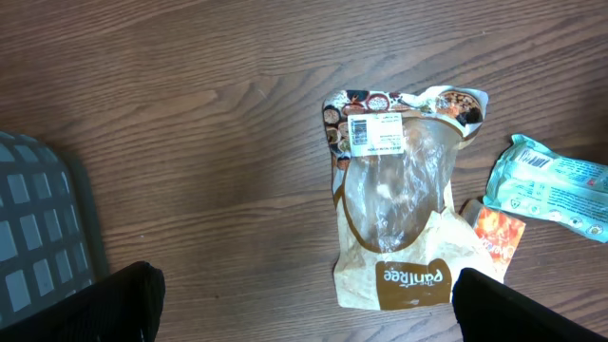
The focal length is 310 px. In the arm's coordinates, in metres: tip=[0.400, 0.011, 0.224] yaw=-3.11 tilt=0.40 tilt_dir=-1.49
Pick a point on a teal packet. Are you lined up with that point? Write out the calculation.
Teal packet: pixel (545, 185)
Going straight down, the gripper lands at: (308, 192)
Gap right in the picture ≈ 0.229 m
Gap up in the picture ≈ 0.012 m
Picture right, in the arm's axes = (cos(yaw), sin(yaw)) = (cos(-3.11), sin(-3.11)) = (-1.000, -0.032)
Picture up, in the arm's axes = (-sin(yaw), cos(yaw)) = (0.032, -1.000)
Move = gap right × picture right + gap up × picture up = 0.229 × (-1.000, -0.032) + 0.012 × (0.032, -1.000) = (-0.229, -0.019) m
New position = tip + move = (0.400, 0.011) + (-0.229, -0.019) = (0.171, -0.008) m
Length of the move = √((-0.229)² + (-0.019)²) = 0.230 m
Lined up (within 0.02 m)? 0.230 ≥ 0.02, so no
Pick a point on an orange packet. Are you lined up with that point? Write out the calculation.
Orange packet: pixel (497, 227)
Going straight down, the gripper lands at: (308, 192)
Gap right in the picture ≈ 0.182 m
Gap up in the picture ≈ -0.029 m
Picture right, in the arm's axes = (cos(yaw), sin(yaw)) = (cos(-3.11), sin(-3.11)) = (-1.000, -0.032)
Picture up, in the arm's axes = (-sin(yaw), cos(yaw)) = (0.032, -1.000)
Move = gap right × picture right + gap up × picture up = 0.182 × (-1.000, -0.032) + (-0.029) × (0.032, -1.000) = (-0.183, 0.023) m
New position = tip + move = (0.400, 0.011) + (-0.183, 0.023) = (0.217, 0.034) m
Length of the move = √((-0.183)² + 0.023²) = 0.184 m
Lined up (within 0.02 m)? 0.184 ≥ 0.02, so no
